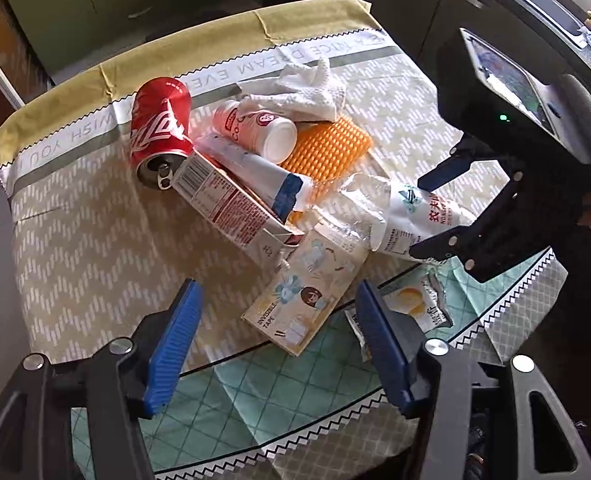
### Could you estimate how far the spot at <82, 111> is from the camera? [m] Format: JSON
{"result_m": 0.327}

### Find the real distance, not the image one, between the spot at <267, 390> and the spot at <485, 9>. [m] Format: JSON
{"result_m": 0.916}

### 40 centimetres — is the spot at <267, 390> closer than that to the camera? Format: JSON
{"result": true}

